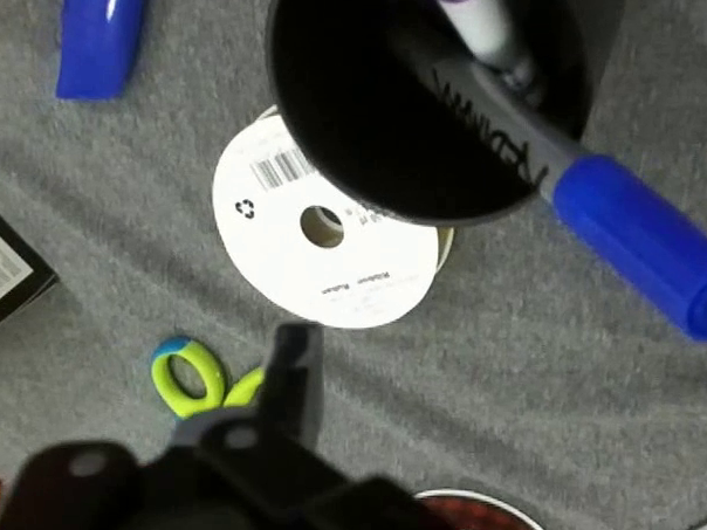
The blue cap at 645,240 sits 15.5 centimetres from the camera.
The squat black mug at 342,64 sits 24.5 centimetres from the camera.
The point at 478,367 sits 38.7 centimetres from the camera.
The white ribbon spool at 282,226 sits 36.7 centimetres from the camera.
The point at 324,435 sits 45.3 centimetres from the camera.
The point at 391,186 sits 23.8 centimetres from the camera.
